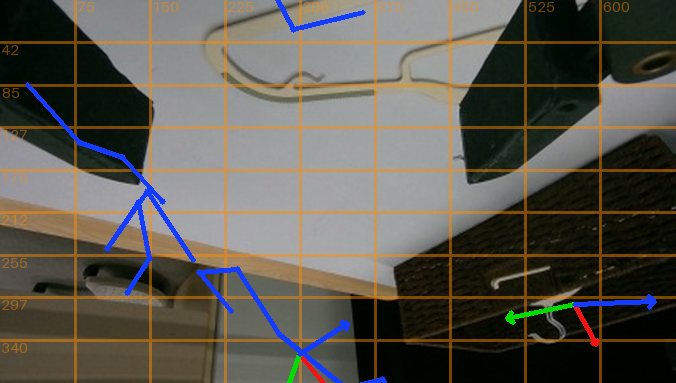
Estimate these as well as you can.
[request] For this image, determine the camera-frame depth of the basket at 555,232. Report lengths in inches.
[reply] About 15.6 in from the camera.
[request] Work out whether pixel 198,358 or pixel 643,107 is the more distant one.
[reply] Looks like pixel 198,358.
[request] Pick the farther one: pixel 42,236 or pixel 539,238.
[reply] Pixel 42,236 is farther.
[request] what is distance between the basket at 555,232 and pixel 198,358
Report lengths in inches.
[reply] 53.1 in
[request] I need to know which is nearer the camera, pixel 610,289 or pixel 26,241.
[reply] Pixel 610,289 is closer to the camera.
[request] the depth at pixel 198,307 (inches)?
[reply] 60.9 in.
